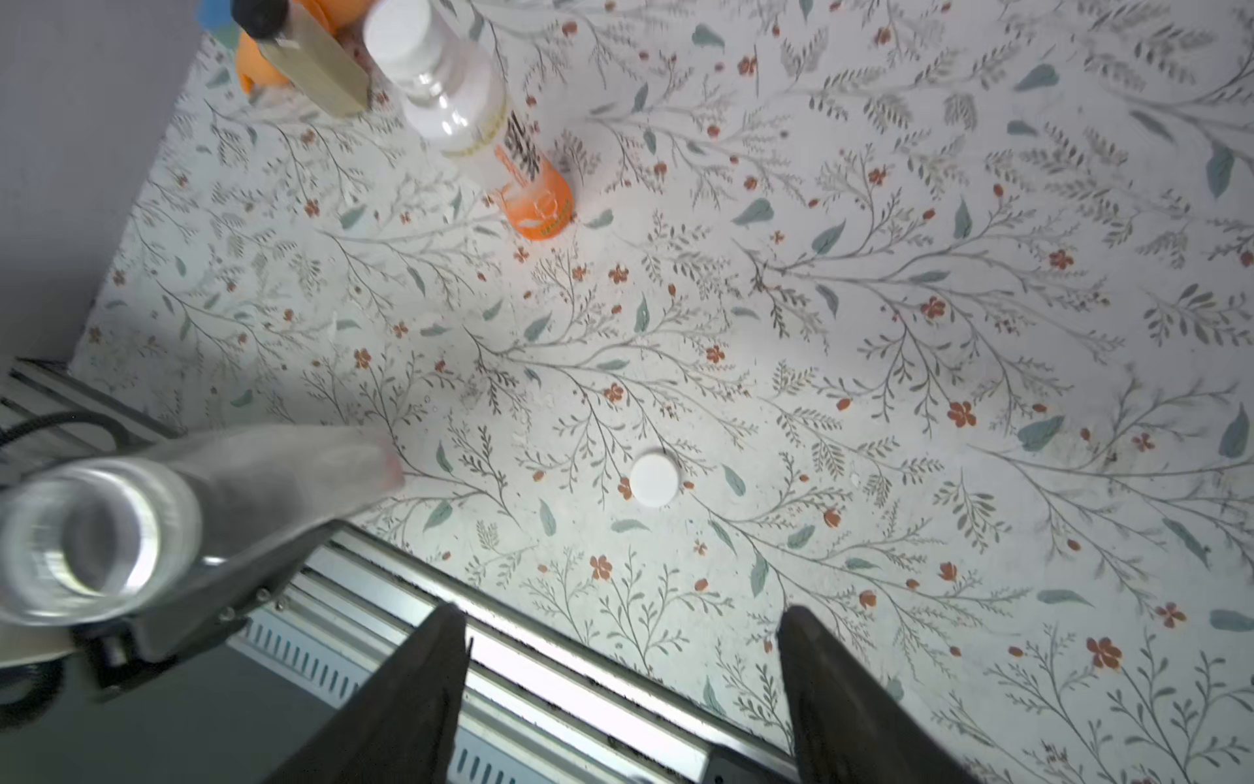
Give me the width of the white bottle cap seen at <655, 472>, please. 4 centimetres
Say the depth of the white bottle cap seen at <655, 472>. 35 centimetres
